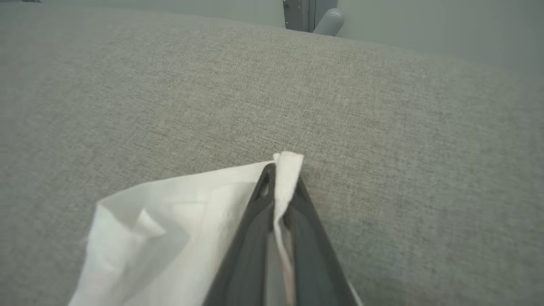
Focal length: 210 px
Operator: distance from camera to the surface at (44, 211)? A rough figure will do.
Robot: It's 10 centimeters away.
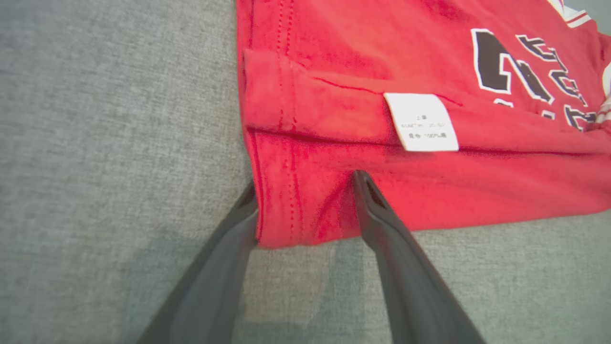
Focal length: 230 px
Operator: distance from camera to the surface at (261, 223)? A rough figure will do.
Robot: It's 8 centimeters away.
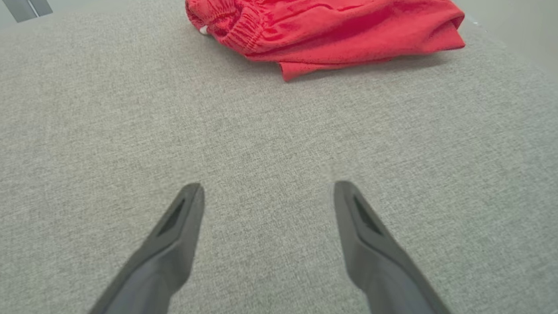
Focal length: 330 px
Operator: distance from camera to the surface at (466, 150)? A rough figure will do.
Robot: It's 20 centimeters away.
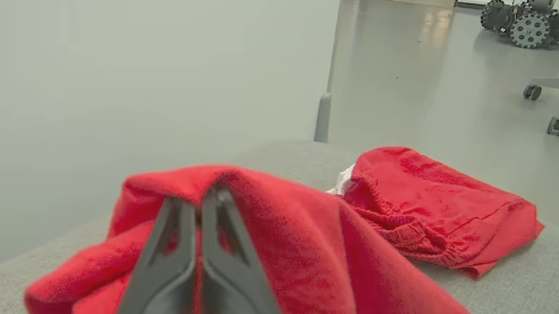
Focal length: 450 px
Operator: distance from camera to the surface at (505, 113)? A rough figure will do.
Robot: It's 198 centimeters away.
